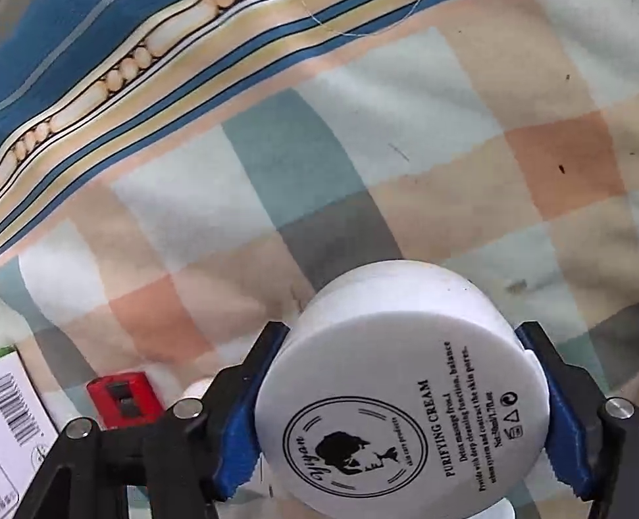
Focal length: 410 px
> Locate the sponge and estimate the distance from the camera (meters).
I can't tell, because I don't see any sponge.
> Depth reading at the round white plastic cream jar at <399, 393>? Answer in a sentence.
The picture puts the round white plastic cream jar at <399, 393> at a depth of 0.078 meters.
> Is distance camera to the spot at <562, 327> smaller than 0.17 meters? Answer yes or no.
yes
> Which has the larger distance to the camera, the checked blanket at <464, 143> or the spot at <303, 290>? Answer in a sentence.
Comparing how far the checked blanket at <464, 143> and the spot at <303, 290> are from the camera, the farther is the spot at <303, 290>.
